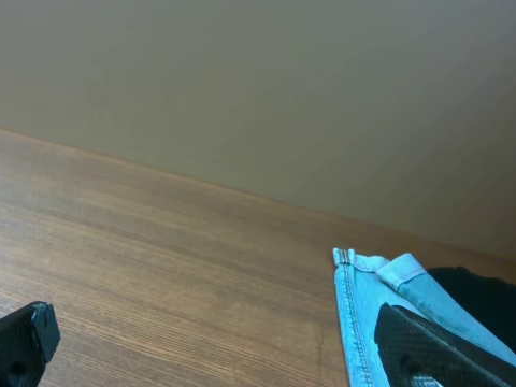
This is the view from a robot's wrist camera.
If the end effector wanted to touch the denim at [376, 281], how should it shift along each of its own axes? 8.1 in to the right, 8.7 in down, 11.5 in forward
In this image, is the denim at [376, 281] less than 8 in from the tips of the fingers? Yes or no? no
